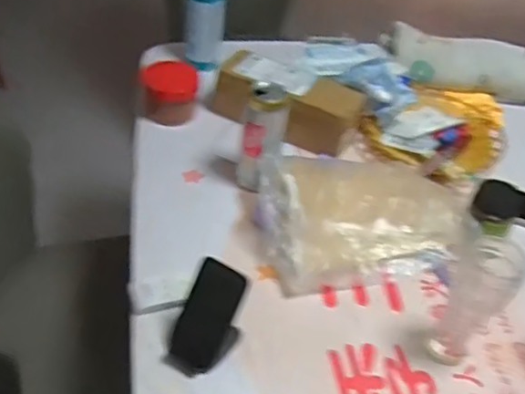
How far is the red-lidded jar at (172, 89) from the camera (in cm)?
106.0
